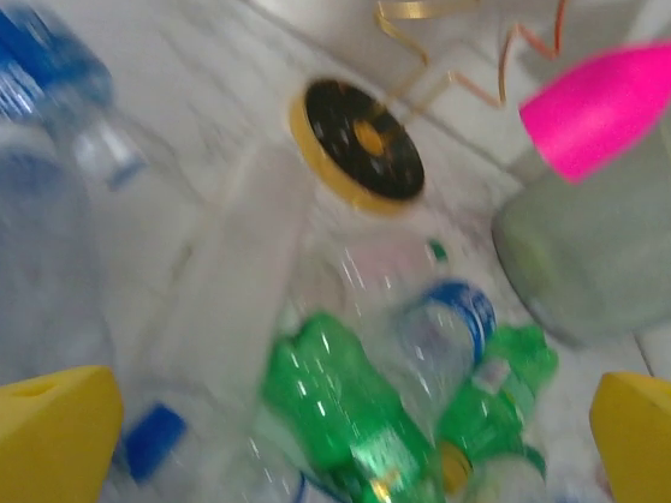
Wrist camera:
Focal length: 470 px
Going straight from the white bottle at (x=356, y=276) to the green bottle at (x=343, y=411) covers 85 millimetres.
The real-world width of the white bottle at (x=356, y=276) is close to 52 millimetres.
